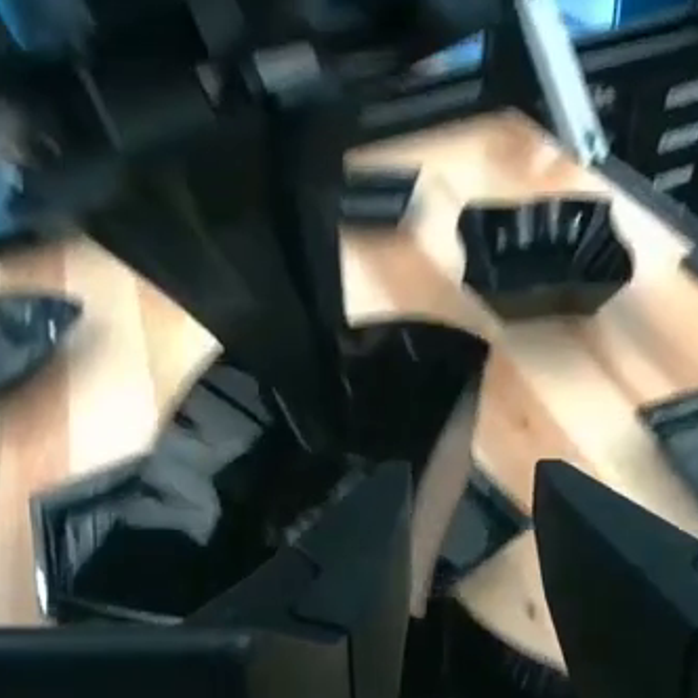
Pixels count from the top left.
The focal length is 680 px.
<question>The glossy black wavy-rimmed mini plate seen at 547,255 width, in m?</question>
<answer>0.084 meters</answer>
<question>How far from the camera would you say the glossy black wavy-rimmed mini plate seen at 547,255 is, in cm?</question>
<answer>36.3 centimeters</answer>
